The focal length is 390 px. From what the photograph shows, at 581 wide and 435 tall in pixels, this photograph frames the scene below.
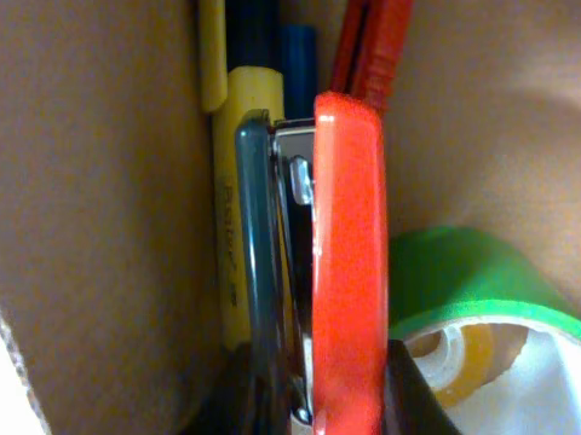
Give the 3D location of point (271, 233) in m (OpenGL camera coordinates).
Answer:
(-0.003, -0.003, -0.076)

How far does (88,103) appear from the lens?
0.207 ft

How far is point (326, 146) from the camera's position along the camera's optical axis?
0.067 m

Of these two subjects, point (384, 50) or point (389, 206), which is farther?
point (389, 206)

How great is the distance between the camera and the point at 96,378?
0.207 feet

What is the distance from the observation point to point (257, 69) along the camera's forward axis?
10.3cm

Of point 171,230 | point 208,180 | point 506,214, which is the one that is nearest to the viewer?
point 171,230

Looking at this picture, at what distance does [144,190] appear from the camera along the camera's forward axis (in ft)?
0.256

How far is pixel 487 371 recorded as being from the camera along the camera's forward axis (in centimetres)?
15.2

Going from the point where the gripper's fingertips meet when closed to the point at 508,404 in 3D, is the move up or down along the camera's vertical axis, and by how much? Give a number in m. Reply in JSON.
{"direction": "down", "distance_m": 0.038}

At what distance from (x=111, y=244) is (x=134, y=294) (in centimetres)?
1.1

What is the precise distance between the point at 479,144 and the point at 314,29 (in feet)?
0.218

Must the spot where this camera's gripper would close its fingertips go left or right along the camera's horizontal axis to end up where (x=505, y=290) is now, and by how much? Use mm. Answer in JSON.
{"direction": "right", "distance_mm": 48}

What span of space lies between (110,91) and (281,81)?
5.1cm

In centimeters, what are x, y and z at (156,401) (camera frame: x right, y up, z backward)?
(-2.6, -3.6, -7.8)

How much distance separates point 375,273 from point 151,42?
0.065m

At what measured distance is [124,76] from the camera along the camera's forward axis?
73 millimetres

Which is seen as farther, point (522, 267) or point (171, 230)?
point (522, 267)

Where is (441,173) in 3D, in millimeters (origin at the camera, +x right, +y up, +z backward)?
(53, 15, -133)

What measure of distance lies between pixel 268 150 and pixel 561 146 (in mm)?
110

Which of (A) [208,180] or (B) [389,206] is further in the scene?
(B) [389,206]

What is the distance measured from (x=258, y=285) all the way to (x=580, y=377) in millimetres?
109

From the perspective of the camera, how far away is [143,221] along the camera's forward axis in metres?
0.076

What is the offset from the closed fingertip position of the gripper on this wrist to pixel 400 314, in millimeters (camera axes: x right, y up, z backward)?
(21, 9, -4)

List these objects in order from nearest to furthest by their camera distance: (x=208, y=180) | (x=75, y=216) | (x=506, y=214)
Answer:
1. (x=75, y=216)
2. (x=208, y=180)
3. (x=506, y=214)

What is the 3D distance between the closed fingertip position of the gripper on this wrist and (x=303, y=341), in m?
0.020

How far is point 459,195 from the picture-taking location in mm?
135
